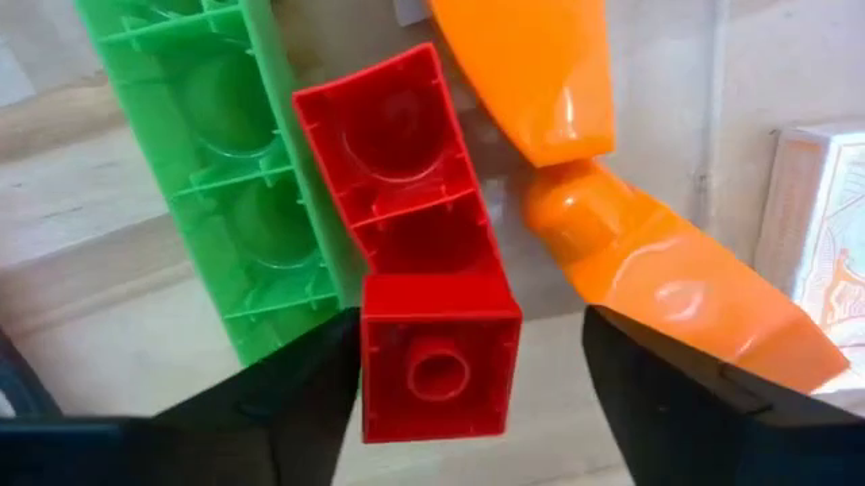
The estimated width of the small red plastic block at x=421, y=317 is 3 cm.
